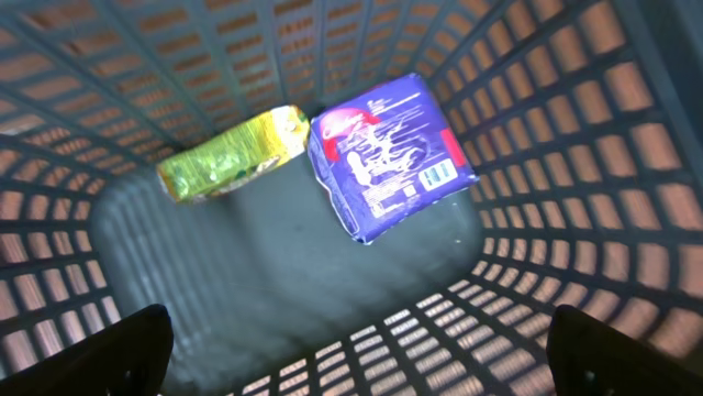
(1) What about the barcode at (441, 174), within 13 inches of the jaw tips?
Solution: Yes.
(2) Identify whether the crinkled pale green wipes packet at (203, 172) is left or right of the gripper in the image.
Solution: Left.
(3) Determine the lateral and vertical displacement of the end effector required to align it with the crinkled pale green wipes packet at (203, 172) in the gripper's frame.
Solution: Left: 127 millimetres; down: 41 millimetres.
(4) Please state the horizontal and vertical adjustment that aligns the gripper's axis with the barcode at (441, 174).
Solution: Right: 80 millimetres; down: 50 millimetres.
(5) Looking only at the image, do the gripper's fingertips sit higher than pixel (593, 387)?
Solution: Yes.
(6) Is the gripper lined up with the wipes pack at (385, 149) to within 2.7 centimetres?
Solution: No.
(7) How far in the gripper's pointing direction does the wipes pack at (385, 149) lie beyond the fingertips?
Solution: Around 235 millimetres.
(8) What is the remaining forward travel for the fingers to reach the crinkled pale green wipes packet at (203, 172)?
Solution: Around 211 millimetres.
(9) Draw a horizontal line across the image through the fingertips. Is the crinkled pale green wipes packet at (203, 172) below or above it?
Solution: Above.
